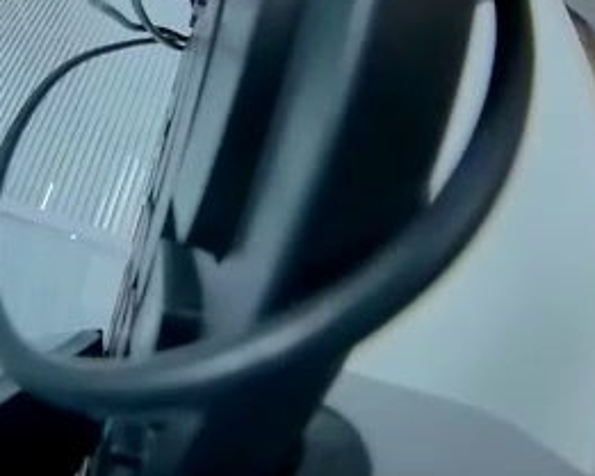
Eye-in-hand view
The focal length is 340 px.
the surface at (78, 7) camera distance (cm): 69.1
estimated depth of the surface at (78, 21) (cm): 68.5
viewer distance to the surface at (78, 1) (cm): 69.4
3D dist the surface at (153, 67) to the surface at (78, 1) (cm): 34.7
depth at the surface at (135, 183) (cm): 69.4
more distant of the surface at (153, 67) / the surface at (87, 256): surface at (153, 67)
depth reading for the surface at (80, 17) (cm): 69.1
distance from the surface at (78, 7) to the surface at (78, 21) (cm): 5.9
